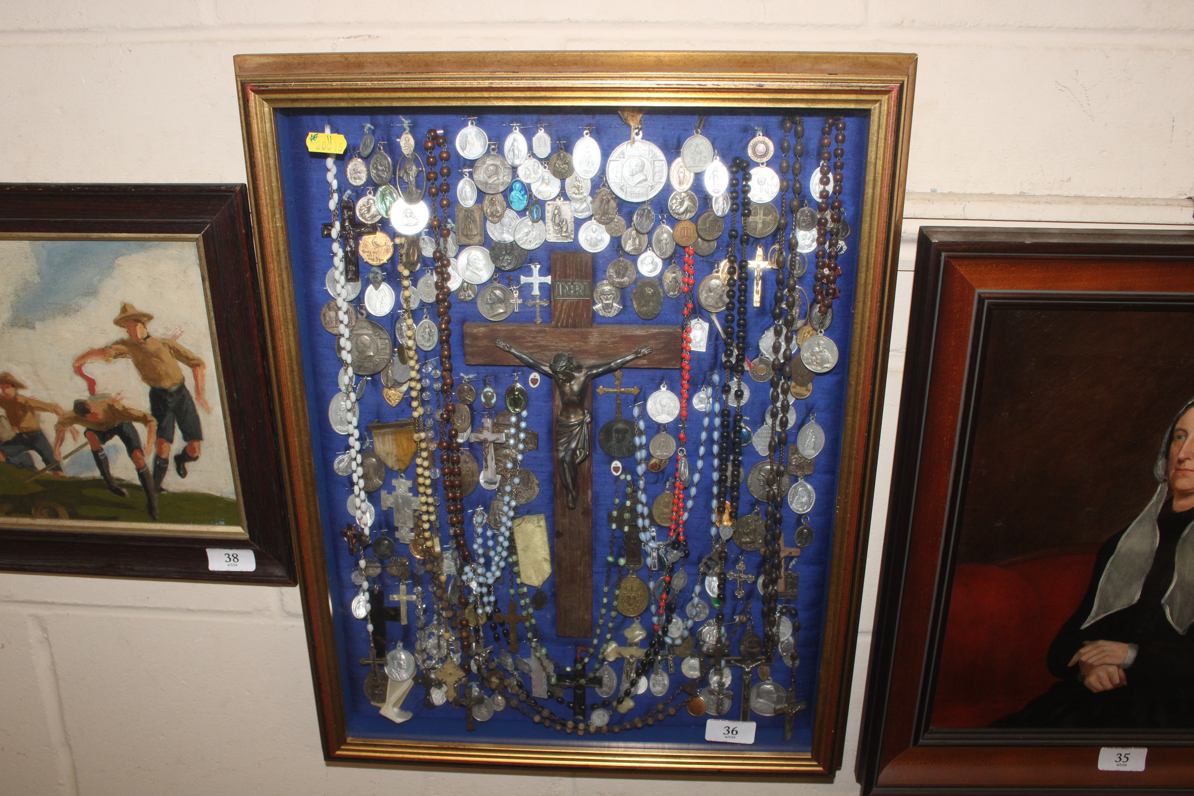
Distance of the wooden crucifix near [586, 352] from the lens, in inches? 22.1 in.
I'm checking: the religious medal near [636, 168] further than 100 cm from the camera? No
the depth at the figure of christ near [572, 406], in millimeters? 564 mm or so.
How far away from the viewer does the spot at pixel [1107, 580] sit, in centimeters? Roughly 56.2 cm from the viewpoint.
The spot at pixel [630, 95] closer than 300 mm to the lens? No
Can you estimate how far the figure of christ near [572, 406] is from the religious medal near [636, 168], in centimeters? Around 18.6 cm, point to point.
